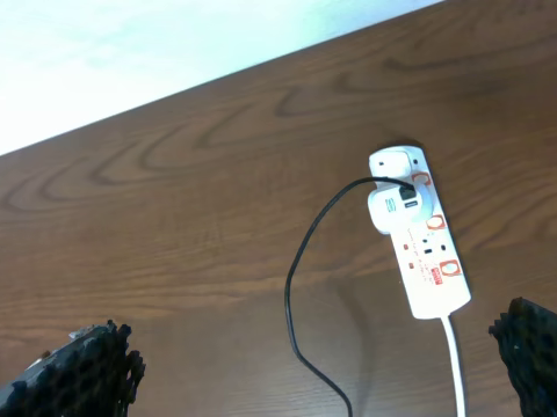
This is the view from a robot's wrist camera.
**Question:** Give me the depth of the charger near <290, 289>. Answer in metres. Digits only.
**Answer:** 0.49

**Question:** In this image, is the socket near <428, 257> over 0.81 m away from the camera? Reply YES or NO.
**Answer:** NO

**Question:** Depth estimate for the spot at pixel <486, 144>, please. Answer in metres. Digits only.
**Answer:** 0.46

